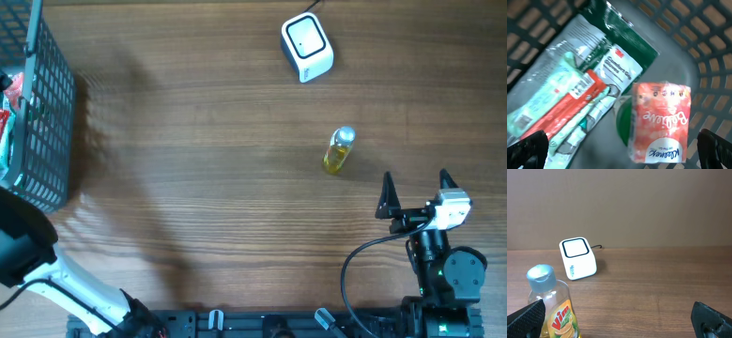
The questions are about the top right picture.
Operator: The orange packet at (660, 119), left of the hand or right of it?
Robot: right
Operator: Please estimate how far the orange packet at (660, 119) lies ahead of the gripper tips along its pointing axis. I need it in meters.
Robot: 0.040 m
